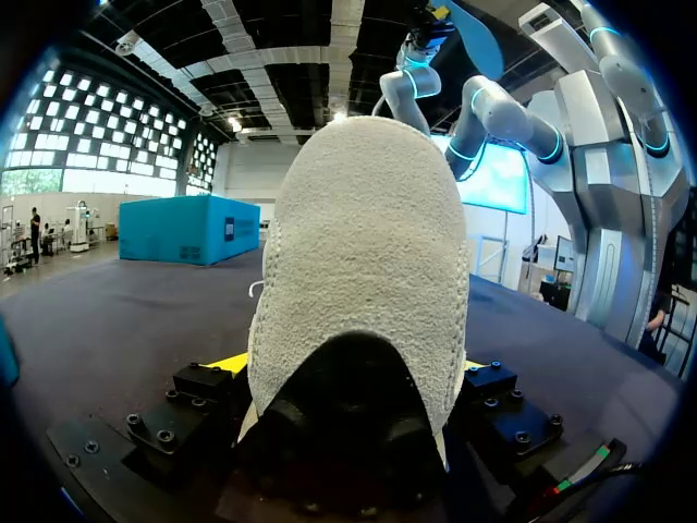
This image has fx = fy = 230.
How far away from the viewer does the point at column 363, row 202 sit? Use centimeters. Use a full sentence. The camera sees the point at column 363, row 202 at a depth of 6 cm.
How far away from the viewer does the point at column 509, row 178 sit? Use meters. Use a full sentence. The camera sees the point at column 509, row 178 at a depth of 1.62 m.
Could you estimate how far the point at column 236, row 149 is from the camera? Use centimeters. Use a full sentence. The point at column 236, row 149 has a depth from the camera of 573 cm.
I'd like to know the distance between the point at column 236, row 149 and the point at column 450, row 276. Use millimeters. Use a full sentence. Going straight from the point at column 236, row 149 to the point at column 450, row 276 covers 7458 mm.
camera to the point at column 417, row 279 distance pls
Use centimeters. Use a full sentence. From the viewpoint of this photo, the point at column 417, row 279 is 6 cm away.
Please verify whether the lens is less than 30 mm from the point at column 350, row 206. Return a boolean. false
